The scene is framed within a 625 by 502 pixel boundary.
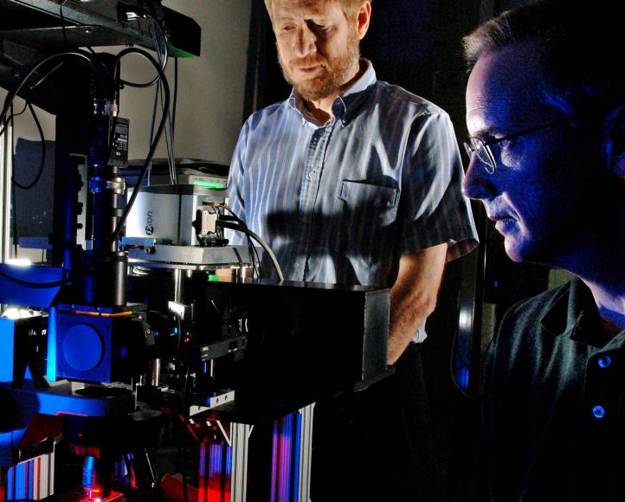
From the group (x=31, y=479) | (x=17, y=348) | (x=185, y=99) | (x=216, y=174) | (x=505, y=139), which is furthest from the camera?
(x=185, y=99)

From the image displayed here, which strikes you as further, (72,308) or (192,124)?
(192,124)

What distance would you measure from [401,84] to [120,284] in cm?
380

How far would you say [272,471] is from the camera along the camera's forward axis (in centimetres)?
183

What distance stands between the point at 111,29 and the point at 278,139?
0.67m

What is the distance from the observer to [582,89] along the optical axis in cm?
92

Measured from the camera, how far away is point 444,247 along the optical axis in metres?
1.97

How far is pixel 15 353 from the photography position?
3.76 feet

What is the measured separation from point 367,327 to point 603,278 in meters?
0.49

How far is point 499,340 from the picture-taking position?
3.67ft

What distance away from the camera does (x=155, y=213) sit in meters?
1.51

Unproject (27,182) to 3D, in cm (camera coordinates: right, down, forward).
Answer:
(-89, -21, 226)

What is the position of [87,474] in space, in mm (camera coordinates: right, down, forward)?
(-355, 354, 1133)

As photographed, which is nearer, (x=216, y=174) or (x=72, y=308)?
(x=72, y=308)

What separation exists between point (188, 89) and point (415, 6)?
2.05 m

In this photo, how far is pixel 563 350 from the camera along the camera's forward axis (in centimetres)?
101

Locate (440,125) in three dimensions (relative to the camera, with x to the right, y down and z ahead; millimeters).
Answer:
(356, -348, 2009)

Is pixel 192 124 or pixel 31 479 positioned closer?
pixel 31 479

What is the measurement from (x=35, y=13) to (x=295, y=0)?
0.70 m

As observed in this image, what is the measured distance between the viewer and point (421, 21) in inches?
181

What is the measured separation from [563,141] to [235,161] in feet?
4.69

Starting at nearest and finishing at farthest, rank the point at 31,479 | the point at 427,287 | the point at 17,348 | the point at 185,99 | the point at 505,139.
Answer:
the point at 505,139 → the point at 17,348 → the point at 31,479 → the point at 427,287 → the point at 185,99

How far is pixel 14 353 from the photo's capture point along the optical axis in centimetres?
115
